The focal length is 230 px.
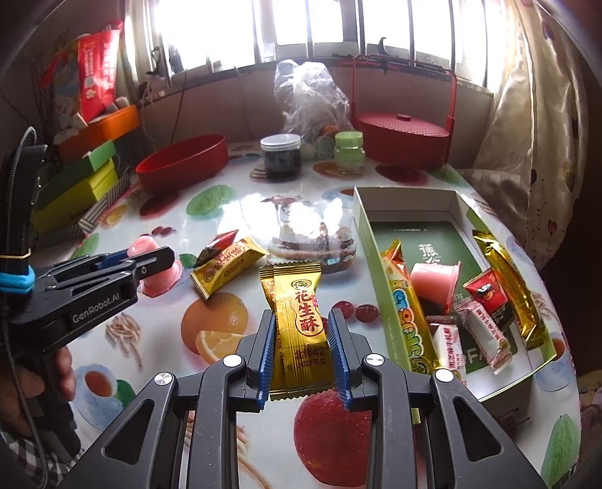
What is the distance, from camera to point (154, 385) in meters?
0.058

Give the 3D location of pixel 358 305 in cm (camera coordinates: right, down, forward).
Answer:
(5.0, 4.2, 19.2)

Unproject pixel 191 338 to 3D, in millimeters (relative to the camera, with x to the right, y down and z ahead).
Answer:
(-95, 72, 177)

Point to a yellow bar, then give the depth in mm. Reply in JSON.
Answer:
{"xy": [225, 265], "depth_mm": 210}

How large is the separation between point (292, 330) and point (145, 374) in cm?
15.5

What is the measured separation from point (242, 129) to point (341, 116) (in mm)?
306

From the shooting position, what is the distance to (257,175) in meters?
0.392

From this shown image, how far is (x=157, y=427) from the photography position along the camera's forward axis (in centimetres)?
4.2

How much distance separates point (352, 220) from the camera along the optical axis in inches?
10.82

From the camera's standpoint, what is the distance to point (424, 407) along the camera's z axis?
0.061 m

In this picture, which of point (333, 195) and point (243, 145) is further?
point (243, 145)

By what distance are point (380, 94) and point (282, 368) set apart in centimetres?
63.8

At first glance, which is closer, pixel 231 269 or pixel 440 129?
pixel 231 269

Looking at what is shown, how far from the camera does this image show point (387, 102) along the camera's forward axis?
0.481 meters

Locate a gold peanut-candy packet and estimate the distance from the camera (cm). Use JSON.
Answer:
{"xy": [299, 316], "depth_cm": 11.3}

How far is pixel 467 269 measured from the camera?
0.202 m

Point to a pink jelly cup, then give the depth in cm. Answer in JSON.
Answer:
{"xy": [434, 280], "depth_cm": 16.3}

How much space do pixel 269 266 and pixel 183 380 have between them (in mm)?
92

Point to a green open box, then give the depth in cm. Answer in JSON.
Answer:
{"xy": [370, 244], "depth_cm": 20.5}

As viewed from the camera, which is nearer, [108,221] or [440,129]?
[108,221]

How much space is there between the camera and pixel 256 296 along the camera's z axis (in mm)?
206
